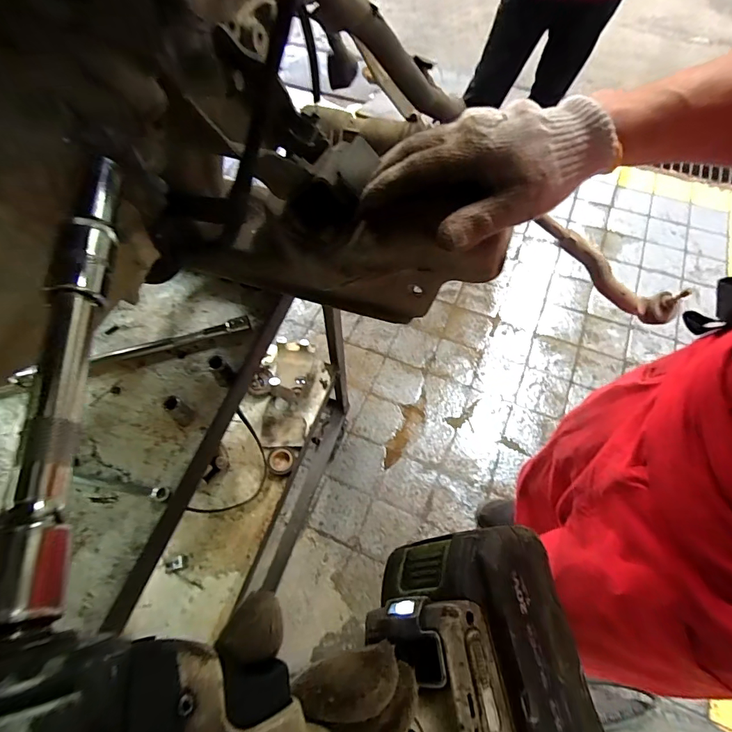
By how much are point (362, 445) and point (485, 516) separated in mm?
427

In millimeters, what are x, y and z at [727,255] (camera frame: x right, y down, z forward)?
(1502, -458, 1746)

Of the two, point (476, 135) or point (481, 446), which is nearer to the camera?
point (476, 135)

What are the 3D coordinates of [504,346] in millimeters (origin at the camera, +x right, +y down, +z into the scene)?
(504, -72, 1533)

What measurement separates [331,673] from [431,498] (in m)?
1.186

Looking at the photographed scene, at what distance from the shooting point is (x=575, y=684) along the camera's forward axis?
0.720ft

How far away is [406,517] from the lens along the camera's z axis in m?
1.265

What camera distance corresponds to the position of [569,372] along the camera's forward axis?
1.485 meters

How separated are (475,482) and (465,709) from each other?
1.199 meters

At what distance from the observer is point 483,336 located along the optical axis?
155.3 cm

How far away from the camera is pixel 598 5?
1.297 m

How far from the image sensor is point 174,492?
0.434 m

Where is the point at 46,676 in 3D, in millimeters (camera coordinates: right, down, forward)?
(-70, 68, 92)

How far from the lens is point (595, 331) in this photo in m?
1.554

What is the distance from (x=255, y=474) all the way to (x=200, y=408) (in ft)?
1.510

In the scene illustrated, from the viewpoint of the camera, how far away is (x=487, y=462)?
1344mm

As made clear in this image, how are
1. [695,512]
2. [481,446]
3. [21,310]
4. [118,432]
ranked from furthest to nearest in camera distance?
[481,446] → [118,432] → [695,512] → [21,310]

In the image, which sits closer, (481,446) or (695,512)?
(695,512)

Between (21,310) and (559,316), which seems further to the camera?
(559,316)

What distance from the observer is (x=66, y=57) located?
189mm

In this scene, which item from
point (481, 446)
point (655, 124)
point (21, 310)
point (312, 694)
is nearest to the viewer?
point (312, 694)

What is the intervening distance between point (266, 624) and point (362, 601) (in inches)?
45.55

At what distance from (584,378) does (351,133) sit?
4.268 feet
